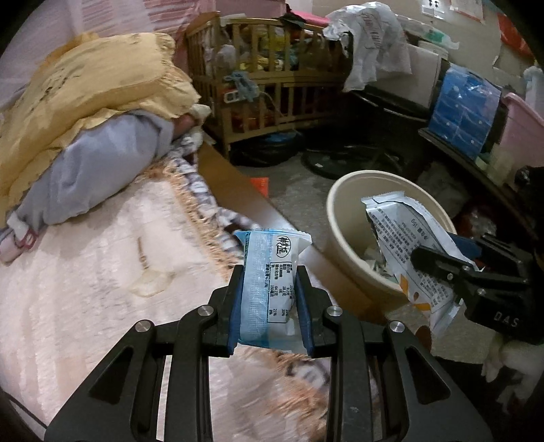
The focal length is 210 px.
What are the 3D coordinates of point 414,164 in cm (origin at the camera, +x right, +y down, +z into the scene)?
(71.8, -28.7, 82.1)

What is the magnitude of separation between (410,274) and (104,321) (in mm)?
345

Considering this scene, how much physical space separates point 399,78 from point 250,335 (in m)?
1.267

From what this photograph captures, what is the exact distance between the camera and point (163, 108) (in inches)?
12.05

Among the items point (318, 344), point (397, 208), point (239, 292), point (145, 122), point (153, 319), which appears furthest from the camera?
point (145, 122)

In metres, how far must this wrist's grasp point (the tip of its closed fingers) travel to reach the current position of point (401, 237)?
0.106

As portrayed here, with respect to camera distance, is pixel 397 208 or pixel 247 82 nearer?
pixel 397 208

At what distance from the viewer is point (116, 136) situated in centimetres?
27.0

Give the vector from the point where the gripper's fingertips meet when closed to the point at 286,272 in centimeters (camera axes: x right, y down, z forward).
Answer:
(0.9, -0.8, -2.4)

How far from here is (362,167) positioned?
45.81 inches

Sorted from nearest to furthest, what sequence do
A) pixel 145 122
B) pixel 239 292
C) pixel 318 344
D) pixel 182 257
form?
pixel 318 344
pixel 239 292
pixel 182 257
pixel 145 122

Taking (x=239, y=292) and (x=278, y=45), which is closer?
(x=239, y=292)

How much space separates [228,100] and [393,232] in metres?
0.886

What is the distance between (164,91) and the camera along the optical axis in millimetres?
304

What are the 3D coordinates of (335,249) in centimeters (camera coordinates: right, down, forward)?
(9.6, 4.0, 29.2)

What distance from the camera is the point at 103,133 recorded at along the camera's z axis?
0.250 metres

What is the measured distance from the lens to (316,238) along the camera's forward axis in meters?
0.864

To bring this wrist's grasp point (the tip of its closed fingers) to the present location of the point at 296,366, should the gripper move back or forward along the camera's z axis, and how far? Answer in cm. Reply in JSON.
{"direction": "forward", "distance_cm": 3.0}

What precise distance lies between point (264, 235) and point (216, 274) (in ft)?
0.425

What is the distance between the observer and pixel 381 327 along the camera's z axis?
0.070 m

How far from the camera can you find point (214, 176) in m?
0.369

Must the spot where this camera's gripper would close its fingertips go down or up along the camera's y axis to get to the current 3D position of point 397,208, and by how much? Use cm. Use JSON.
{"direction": "up", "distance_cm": 4.5}

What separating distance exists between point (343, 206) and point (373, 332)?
34.5cm

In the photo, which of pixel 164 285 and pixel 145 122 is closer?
pixel 164 285

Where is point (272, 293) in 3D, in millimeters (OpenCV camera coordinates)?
(2, 35, 101)

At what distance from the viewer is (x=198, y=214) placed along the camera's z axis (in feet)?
0.916

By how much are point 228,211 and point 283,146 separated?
0.941 metres
